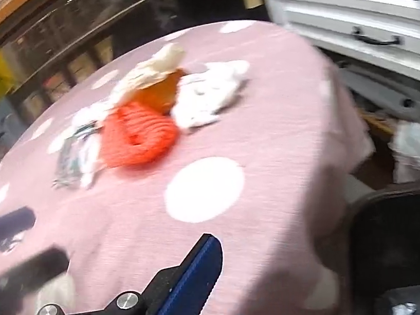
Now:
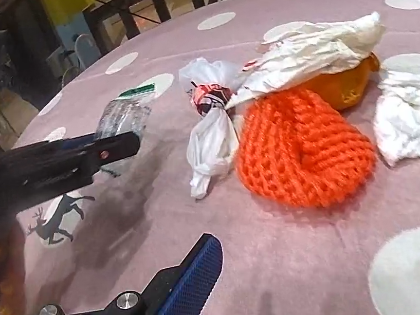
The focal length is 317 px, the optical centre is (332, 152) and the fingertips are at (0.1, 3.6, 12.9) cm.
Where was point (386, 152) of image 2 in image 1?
[180, 125]
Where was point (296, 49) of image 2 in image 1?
[124, 80]
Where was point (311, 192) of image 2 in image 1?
[132, 154]
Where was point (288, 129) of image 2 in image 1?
[122, 127]
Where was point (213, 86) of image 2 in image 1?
[92, 121]
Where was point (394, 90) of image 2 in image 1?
[185, 87]
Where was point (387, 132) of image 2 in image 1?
[182, 113]
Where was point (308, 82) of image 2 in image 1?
[133, 98]
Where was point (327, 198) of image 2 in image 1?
[140, 155]
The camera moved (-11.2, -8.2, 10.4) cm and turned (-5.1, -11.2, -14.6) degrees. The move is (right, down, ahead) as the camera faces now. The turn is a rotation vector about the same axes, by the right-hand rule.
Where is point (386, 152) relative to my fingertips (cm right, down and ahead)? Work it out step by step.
Same point in image 1: (180, 125)
Lens distortion: too large to triangulate
Depth: about 20.1 cm
Right of the camera = (x - centre x) * depth / focal length = (386 - 332) * 20.1 / 317 = 3.4 cm
Down from the camera = (y - centre y) * depth / focal length = (152 - 152) * 20.1 / 317 = 0.0 cm
From the fingertips = (right, down, depth) - fingertips = (3.4, 0.0, 20.1) - (0.1, 3.6, 12.9) = (3.3, -3.6, 7.2) cm
Between the fingers? no
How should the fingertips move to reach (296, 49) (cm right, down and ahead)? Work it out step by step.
Same point in image 1: (124, 80)
Lens distortion: too large to triangulate
Depth: about 20.3 cm
Right of the camera: about -2.4 cm
Down from the camera: about -6.9 cm
From the fingertips = (right, down, depth) - fingertips = (-2.4, -6.9, 20.3) - (0.1, 3.6, 12.9) = (-2.5, -10.5, 7.4) cm
Between the fingers? no
